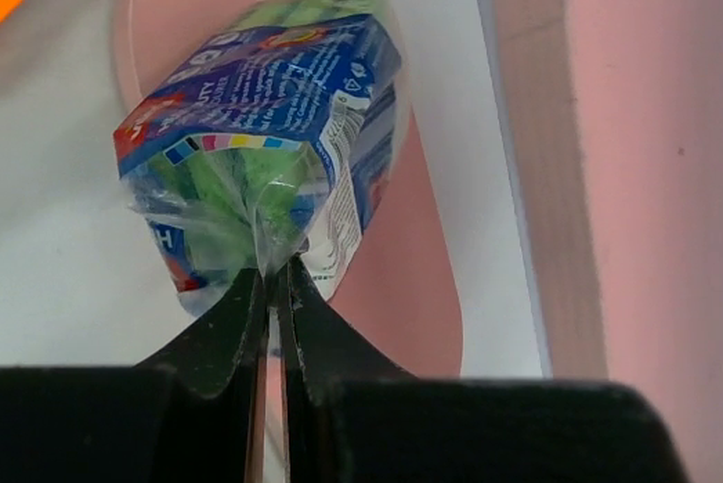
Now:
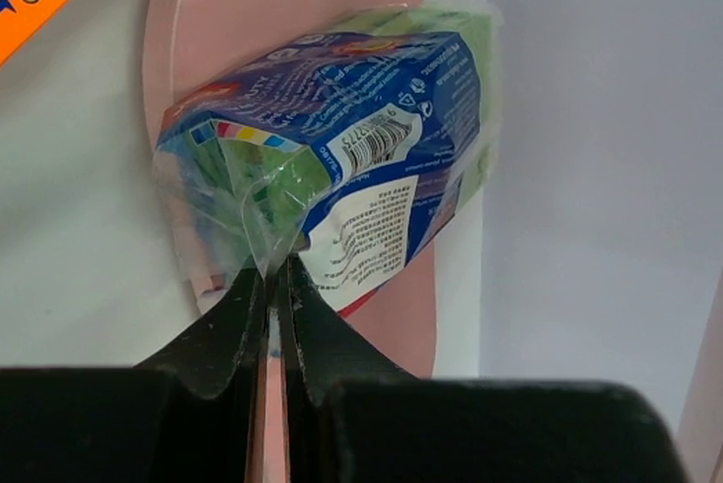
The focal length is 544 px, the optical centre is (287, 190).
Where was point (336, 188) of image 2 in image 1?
moved
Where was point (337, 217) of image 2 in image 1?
moved
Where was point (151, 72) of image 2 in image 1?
[120, 53]
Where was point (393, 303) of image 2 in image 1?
[399, 268]
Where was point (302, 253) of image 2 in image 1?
moved
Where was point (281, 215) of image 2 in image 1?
moved
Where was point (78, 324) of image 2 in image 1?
[86, 265]
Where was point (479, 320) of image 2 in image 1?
[530, 308]
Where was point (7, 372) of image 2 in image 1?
on the gripper
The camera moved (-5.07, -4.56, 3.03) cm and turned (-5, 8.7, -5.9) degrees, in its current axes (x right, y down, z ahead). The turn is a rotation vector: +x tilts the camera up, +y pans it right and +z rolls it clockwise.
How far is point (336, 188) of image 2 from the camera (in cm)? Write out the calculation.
Same point in image 1: it moved, so can't triangulate
Depth by eye ≈ 13.8 cm
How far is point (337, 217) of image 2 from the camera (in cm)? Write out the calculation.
Same point in image 1: it moved, so can't triangulate
Depth by eye ≈ 14.4 cm
